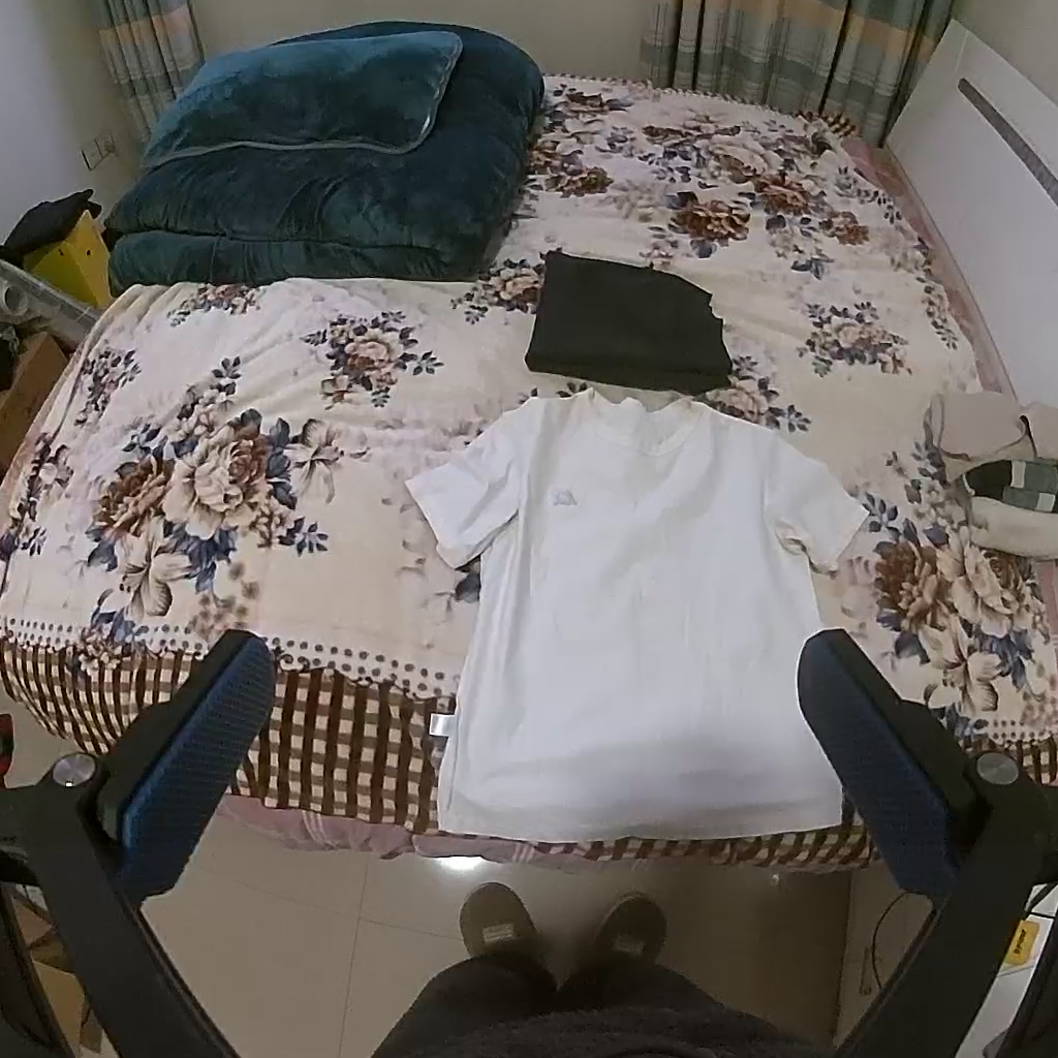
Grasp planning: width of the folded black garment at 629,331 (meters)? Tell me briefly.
The breadth of the folded black garment at 629,331 is about 0.300 m.
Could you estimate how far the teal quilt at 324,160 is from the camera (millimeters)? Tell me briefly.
From the lens, the teal quilt at 324,160 is about 1103 mm away.
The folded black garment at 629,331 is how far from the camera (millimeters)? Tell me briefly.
In camera coordinates, the folded black garment at 629,331 has a depth of 950 mm.
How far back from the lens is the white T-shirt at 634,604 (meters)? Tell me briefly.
The white T-shirt at 634,604 appears at a camera distance of 0.756 m.
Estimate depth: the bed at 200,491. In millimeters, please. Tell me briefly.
The z-distance from the camera to the bed at 200,491 is 817 mm.
